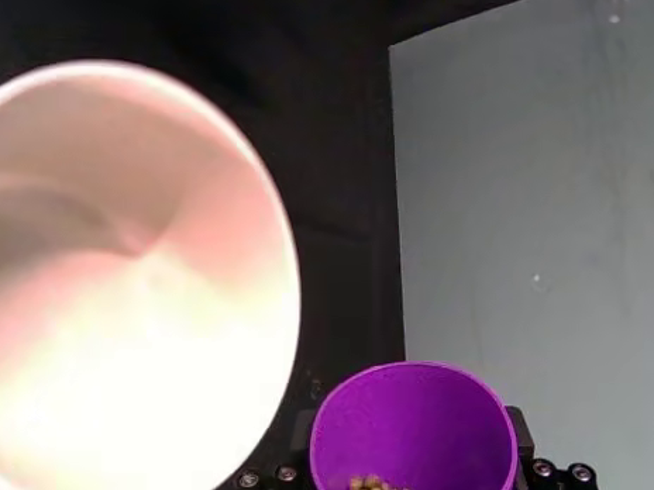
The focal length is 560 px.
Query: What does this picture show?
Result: It shows a purple cup holding some small tan pieces near a large, pale, overexposed round container, against a black and grey background.
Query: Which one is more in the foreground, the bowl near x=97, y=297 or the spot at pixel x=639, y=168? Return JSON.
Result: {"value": "bowl near x=97, y=297"}
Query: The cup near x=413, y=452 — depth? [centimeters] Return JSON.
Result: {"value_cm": 16.7}
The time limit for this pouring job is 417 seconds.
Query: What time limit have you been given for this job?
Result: The time limit is 417 seconds.
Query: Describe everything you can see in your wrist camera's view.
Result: A pale, brightly lit round container fills much of the left side, and a purple cup with some small tan pieces inside sits at the bottom, with black hardware and screws on either side of it. Behind them are a black surface on the left and a plain grey surface on the right.
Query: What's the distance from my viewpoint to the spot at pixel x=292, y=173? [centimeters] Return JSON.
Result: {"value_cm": 36.4}
